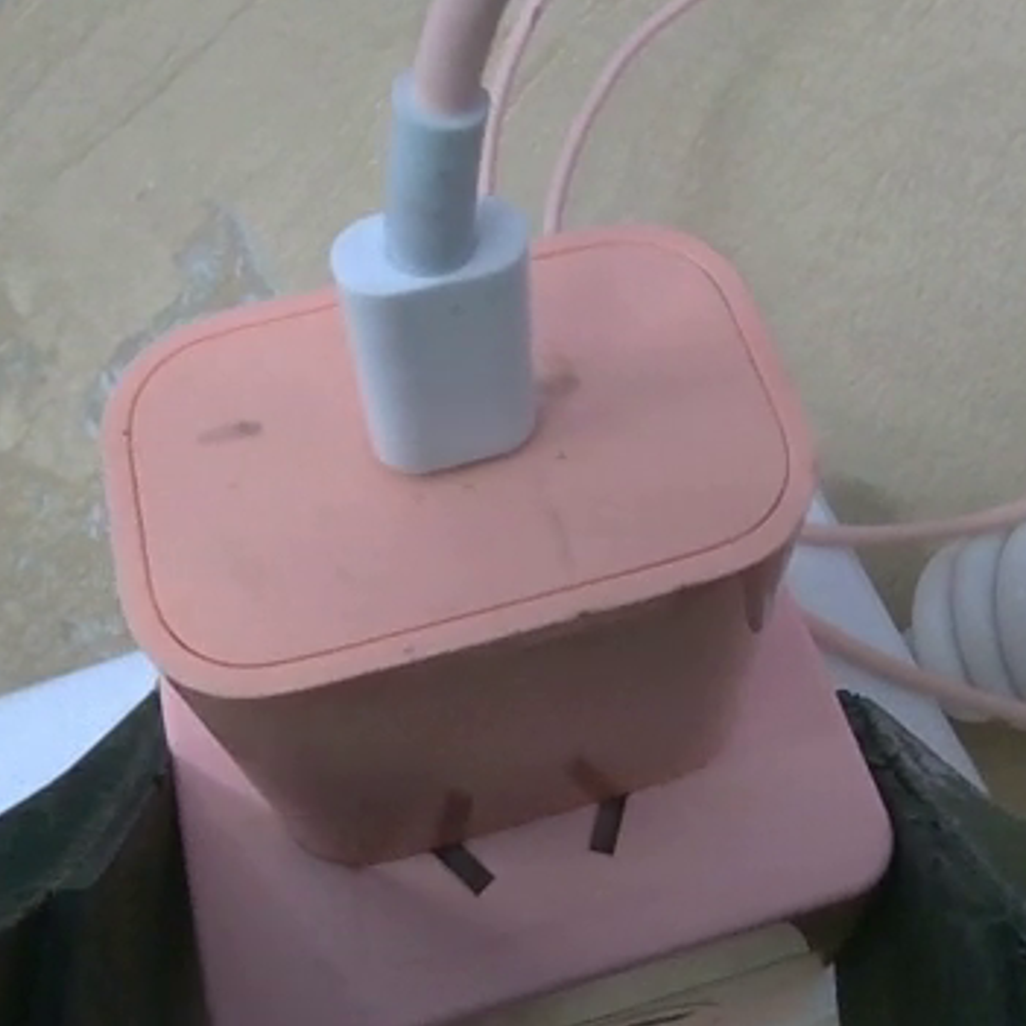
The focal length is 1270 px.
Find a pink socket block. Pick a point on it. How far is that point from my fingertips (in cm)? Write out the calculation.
Where the fingertips would meet: pixel (550, 730), depth ~ 14.8 cm
Pink socket block: pixel (454, 641), depth ~ 7.5 cm
Ahead = object depth - fingertip depth = 7.5 - 14.8 = -7.3 cm
Right of the fingertips ~ -0.5 cm
Down from the fingertips ~ -1.8 cm
Straight-line distance = sqrt(ahead**2 + right**2 + down**2) = sqrt((-7.3)**2 + (-0.5)**2 + (-1.8)**2) = 7.5 cm
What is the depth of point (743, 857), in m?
0.091
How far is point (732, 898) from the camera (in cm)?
8.3
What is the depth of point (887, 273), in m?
0.222
